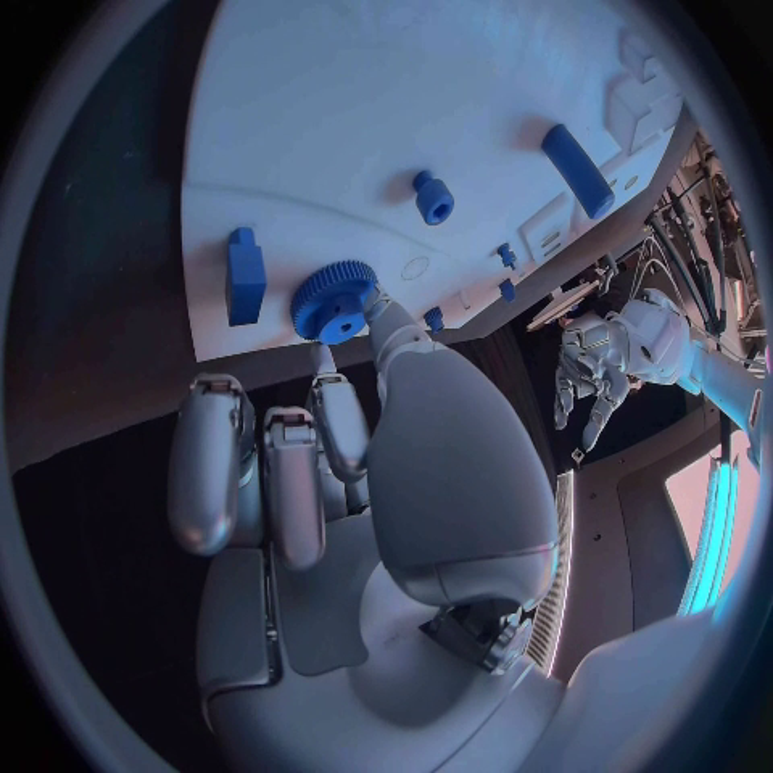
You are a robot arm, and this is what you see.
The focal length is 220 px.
The longest visible dimension of the small blue rectangular block near x=245, y=282 is 0.031 metres.
The straight-line distance between the small blue rectangular block near x=245, y=282 and the small blue gear near x=329, y=306 is 0.060 metres.
Along the camera's viewing axis, the small blue rectangular block near x=245, y=282 is 0.061 metres out.
